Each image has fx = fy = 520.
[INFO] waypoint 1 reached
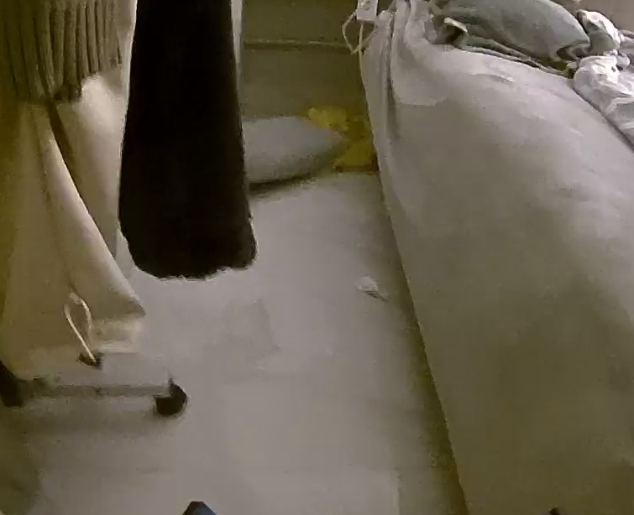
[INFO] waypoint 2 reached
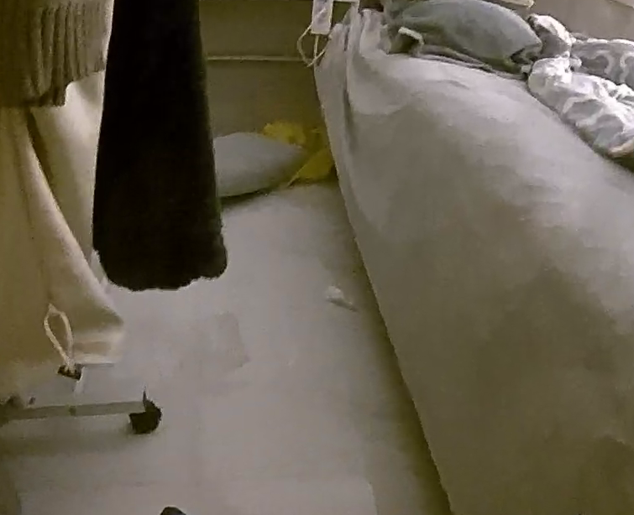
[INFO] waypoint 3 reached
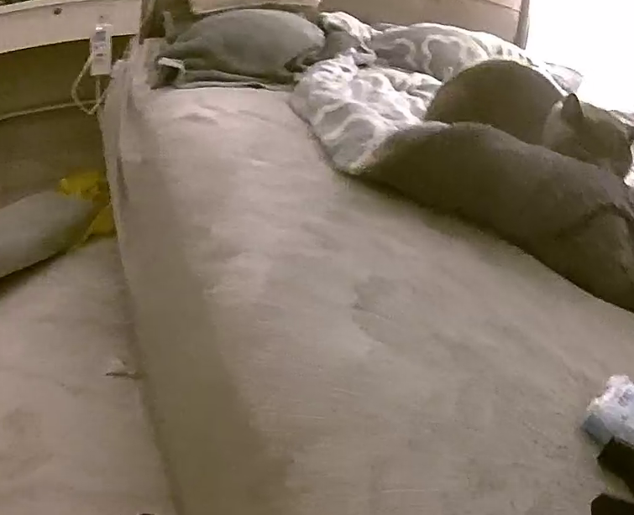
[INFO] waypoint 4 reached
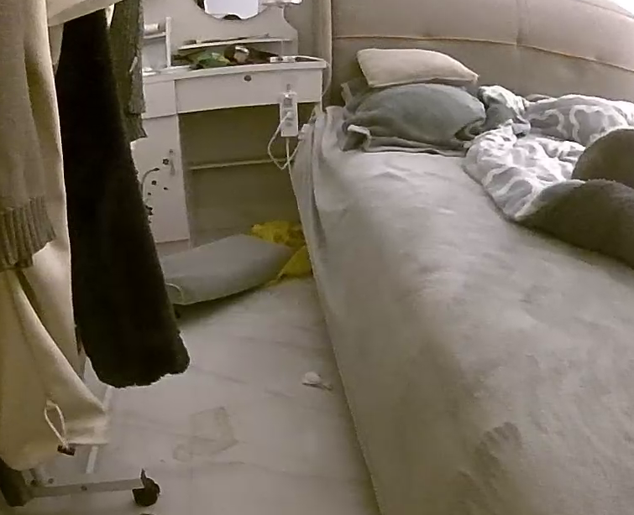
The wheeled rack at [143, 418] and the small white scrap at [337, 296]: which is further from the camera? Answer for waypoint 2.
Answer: The small white scrap
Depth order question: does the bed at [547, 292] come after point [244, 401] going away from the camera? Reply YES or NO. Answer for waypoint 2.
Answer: NO
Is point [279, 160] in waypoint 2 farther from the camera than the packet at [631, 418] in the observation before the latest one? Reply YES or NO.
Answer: YES
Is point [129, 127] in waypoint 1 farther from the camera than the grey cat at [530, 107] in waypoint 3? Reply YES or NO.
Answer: NO
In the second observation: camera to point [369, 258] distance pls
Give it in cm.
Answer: 93.9 cm
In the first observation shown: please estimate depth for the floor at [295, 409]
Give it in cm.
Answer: 74.9 cm
